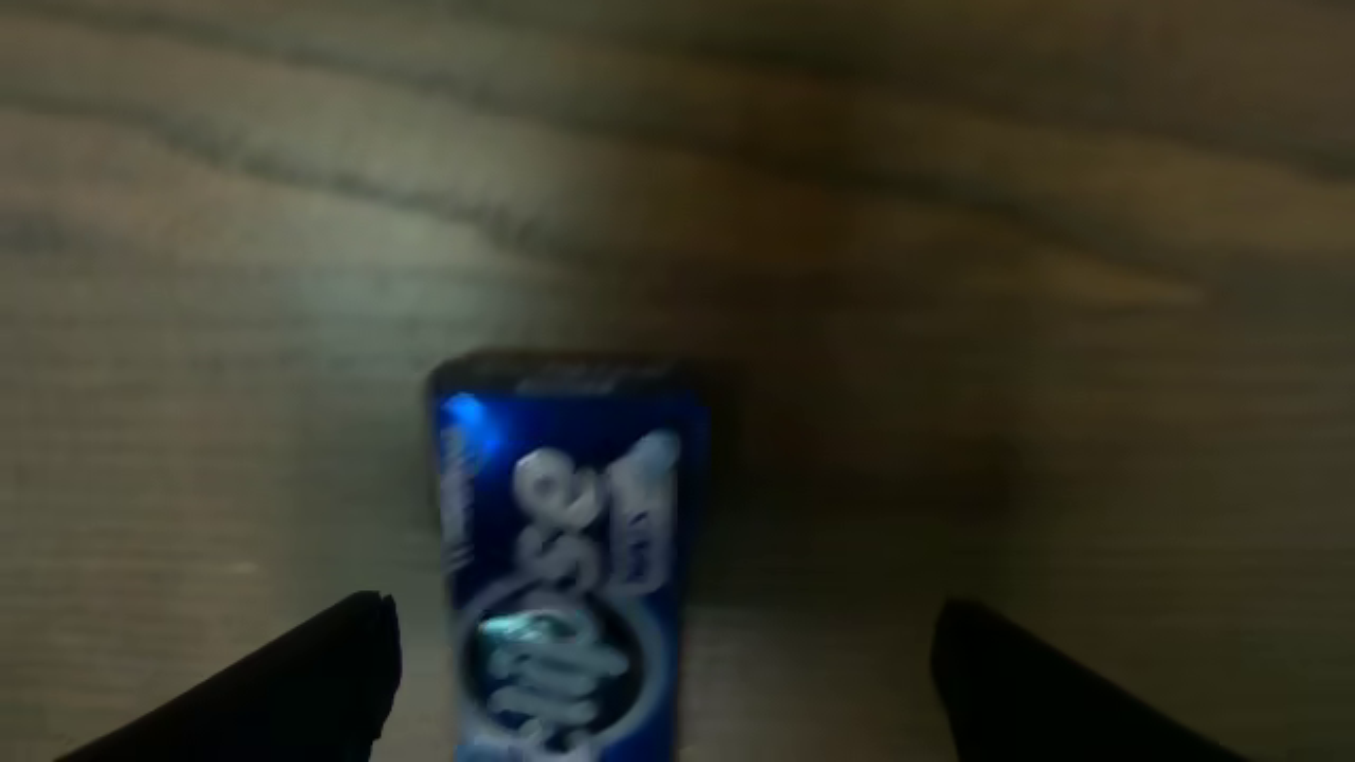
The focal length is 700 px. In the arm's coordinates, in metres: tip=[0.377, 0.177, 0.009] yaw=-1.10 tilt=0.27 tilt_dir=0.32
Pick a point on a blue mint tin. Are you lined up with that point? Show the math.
Blue mint tin: at (572, 432)
Going straight down, the gripper lands at: (676, 600)
Gap right in the image ≈ -0.014 m
Gap up in the image ≈ 0.025 m
Image right, in the arm's axes = (cos(yaw), sin(yaw)) = (cos(-1.10), sin(-1.10)) = (0.454, -0.891)
Image up, in the arm's axes = (-sin(yaw), cos(yaw)) = (0.891, 0.454)
Move = gap right * image right + gap up * image up = -0.014 * (0.454, -0.891) + 0.025 * (0.891, 0.454) = (0.016, 0.024) m
New position = tip + move = (0.377, 0.177) + (0.016, 0.024) = (0.393, 0.201) m
Length of the move = sqrt(0.016^2 + 0.024^2) = 0.029 m
Lined up (within 0.02 m)? 0.029 >= 0.02, so no
